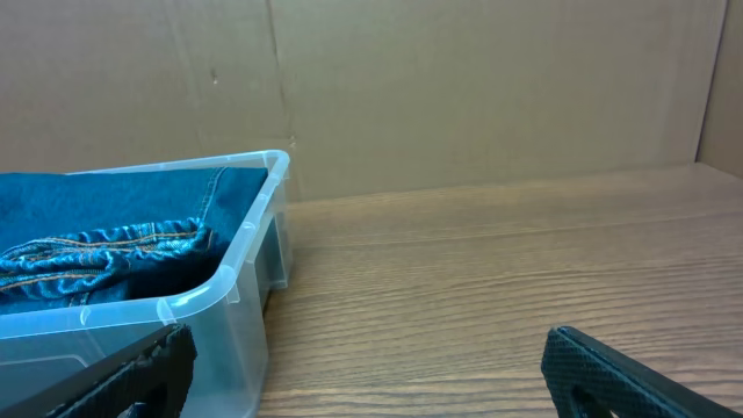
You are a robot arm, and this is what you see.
What lateral correction lines the TCP up with the jeans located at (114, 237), in m?
Answer: Should be 0.186 m left.
The jeans — depth, in m?
Answer: Approximately 0.271 m.
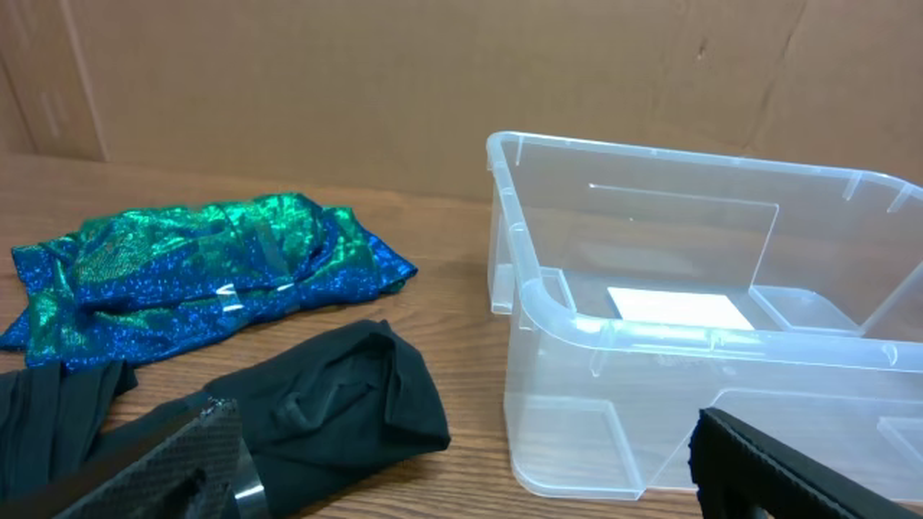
What lateral correction lines the TCP up with the dark garment located at (55, 402), in m?
Answer: Should be 0.224 m left.
The dark garment located at (55, 402) — depth, in m?
Answer: Approximately 0.254 m.
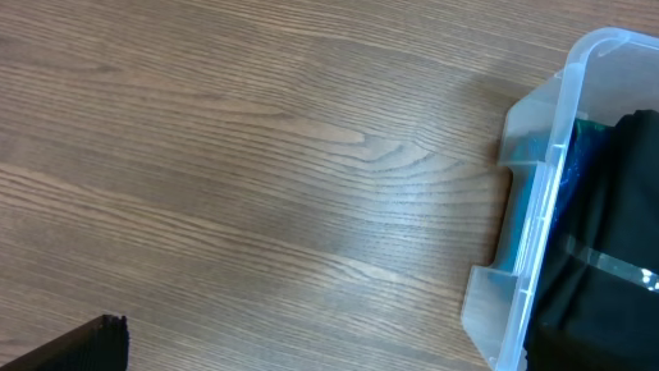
What lateral correction lines the TCP up with the dark garment located at (649, 213), in m?
Answer: Should be 0.255 m right.
The dark garment located at (649, 213) — depth, in m?
Answer: Approximately 0.324 m.
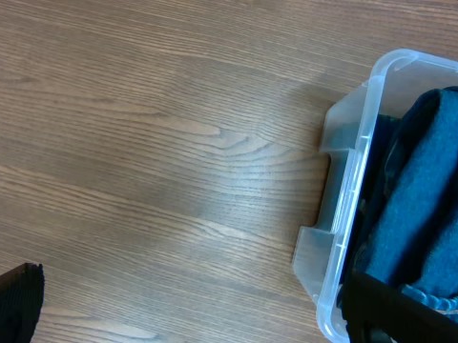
What lateral correction lines the TCP up with the dark garment located at (426, 252), in m?
Answer: Should be 0.207 m right.
The dark garment located at (426, 252) — depth, in m?
Answer: Approximately 0.271 m.
